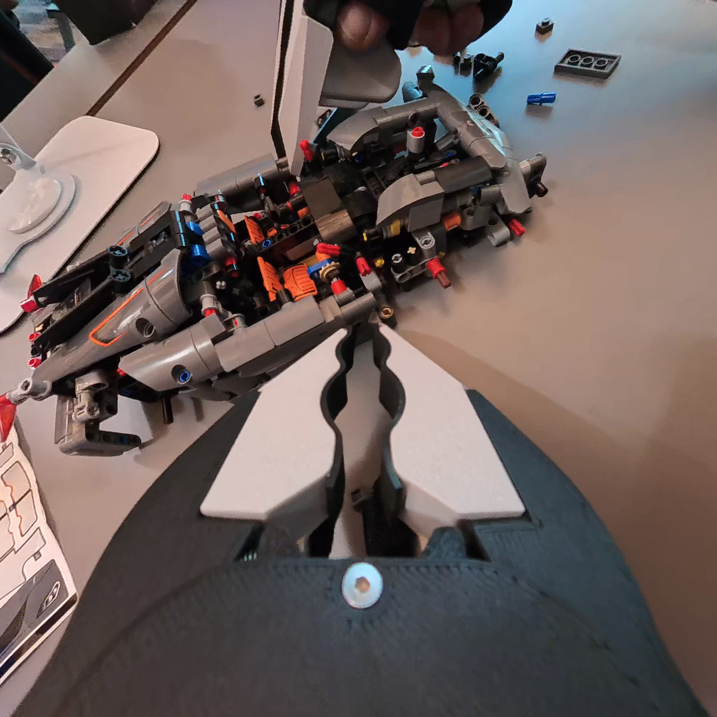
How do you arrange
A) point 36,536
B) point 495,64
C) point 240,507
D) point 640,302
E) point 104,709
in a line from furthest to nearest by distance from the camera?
1. point 495,64
2. point 36,536
3. point 640,302
4. point 240,507
5. point 104,709

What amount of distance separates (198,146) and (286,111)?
16.0cm

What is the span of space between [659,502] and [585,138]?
191mm

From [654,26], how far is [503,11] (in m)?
0.10

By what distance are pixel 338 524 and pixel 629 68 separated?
12.03 inches

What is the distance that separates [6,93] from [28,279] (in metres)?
0.90

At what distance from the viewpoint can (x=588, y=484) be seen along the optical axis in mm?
126

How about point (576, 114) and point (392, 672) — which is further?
point (576, 114)

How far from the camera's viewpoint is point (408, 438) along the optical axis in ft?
0.26

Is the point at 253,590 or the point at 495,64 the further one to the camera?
the point at 495,64

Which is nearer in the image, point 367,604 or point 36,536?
point 367,604

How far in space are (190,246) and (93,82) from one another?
0.43 metres

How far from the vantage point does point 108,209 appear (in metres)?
0.28

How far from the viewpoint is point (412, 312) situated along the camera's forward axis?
17.4 cm

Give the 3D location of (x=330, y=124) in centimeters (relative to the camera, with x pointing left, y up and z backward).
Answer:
(1.6, 13.7, -19.0)

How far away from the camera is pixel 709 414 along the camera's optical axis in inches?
4.86

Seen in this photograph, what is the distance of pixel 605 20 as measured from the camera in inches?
8.24

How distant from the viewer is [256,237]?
167 mm

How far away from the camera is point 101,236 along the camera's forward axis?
10.79 inches

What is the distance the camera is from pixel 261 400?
9.2 centimetres

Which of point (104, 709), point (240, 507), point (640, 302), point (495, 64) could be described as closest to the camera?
point (104, 709)

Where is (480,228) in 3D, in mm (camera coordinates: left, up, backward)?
(-69, 73, -180)

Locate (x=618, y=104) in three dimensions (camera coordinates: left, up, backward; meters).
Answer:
(-0.150, 0.146, -0.184)
